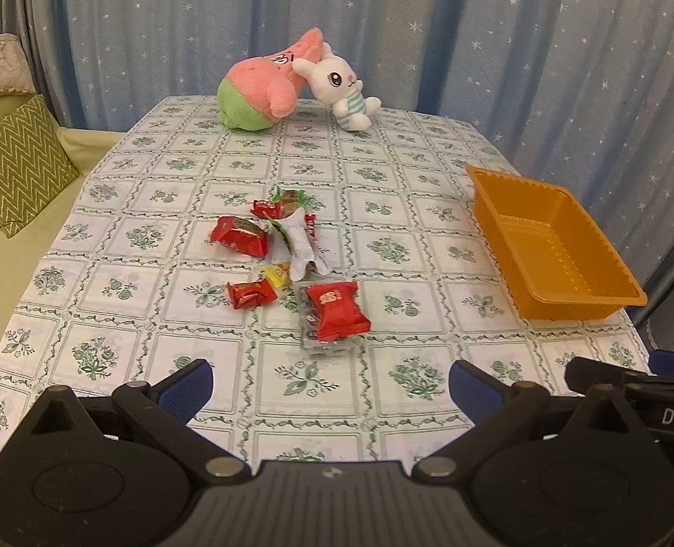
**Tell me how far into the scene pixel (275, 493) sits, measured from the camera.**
2.1 inches

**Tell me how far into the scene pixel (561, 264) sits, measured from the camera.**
18.6 inches

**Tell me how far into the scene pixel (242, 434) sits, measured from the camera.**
10.1 inches

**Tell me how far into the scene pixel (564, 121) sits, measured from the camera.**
31.7 inches

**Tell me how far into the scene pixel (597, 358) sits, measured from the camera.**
13.7 inches

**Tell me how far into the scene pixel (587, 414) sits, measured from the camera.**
2.7 inches

